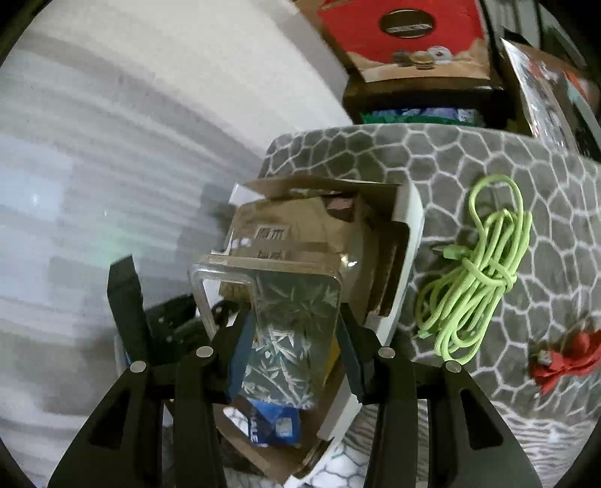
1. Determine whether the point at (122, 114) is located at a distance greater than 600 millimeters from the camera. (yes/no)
no
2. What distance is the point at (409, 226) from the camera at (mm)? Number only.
121
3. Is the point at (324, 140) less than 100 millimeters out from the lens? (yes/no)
no
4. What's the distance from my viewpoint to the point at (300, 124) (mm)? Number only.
406
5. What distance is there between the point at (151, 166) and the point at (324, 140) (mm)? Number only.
298
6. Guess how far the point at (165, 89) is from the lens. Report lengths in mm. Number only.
217
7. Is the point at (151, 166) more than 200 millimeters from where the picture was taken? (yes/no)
yes
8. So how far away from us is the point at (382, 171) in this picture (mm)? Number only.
199
